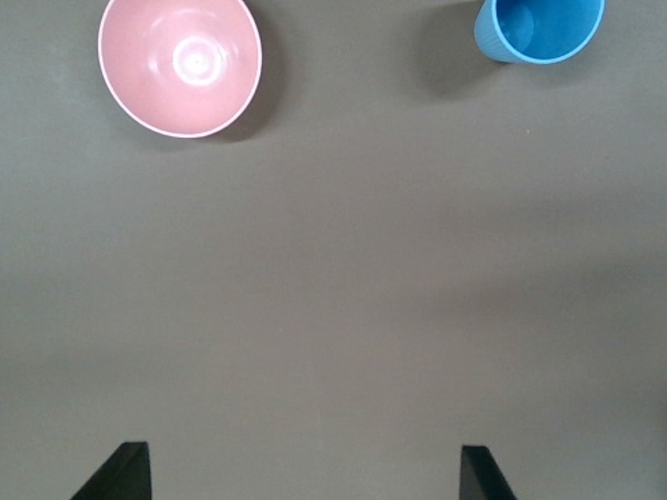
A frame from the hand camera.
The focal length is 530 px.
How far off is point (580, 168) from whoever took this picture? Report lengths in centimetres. Roughly 51.1 cm
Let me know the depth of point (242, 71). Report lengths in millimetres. Roughly 476 mm
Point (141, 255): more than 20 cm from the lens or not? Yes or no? Yes
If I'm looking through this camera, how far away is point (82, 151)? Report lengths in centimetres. Roughly 51.6 cm
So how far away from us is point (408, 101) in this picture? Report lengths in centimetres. Roughly 50.1 cm
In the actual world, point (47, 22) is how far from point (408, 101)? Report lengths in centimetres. Roughly 34.0 cm
